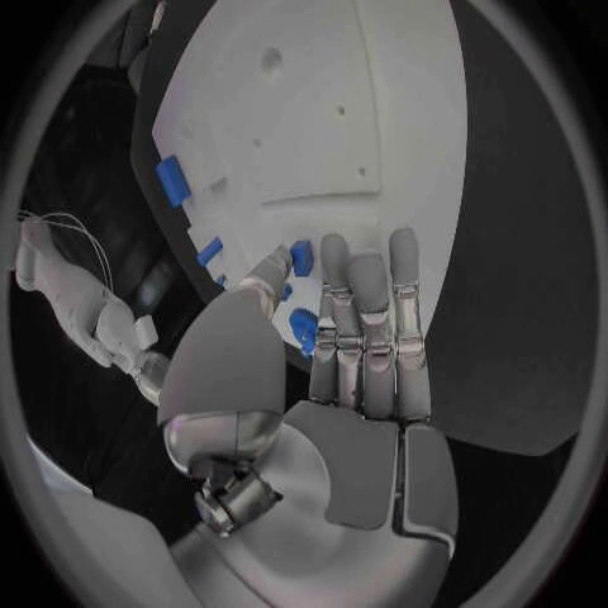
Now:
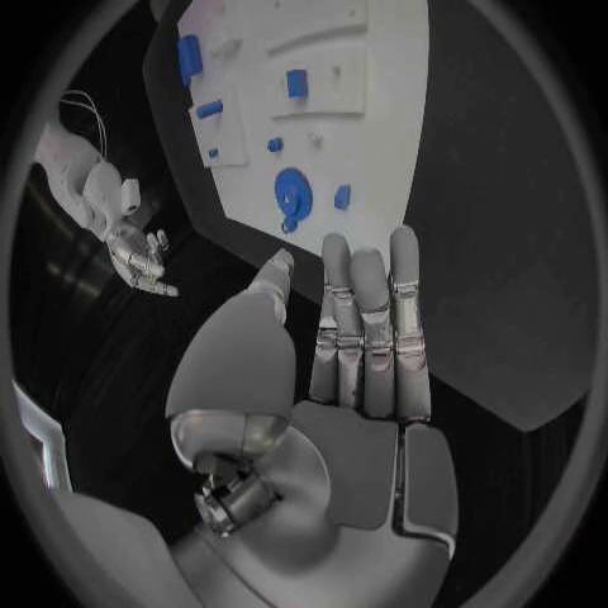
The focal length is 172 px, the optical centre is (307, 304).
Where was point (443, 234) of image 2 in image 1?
[457, 362]
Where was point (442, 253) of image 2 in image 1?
[456, 373]
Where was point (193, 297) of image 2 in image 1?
hidden
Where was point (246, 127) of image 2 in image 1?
[250, 263]
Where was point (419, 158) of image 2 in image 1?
[437, 314]
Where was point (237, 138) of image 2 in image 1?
[243, 274]
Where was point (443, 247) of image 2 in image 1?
[457, 369]
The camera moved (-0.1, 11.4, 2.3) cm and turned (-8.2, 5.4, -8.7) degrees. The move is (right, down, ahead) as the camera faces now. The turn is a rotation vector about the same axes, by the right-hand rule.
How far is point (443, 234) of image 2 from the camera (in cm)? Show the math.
Match in image 1: (457, 362)
Lens distortion: too large to triangulate
Depth: about 14.5 cm
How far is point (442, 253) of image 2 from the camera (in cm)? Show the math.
Match in image 1: (456, 373)
Lens distortion: too large to triangulate
Depth: about 15.7 cm
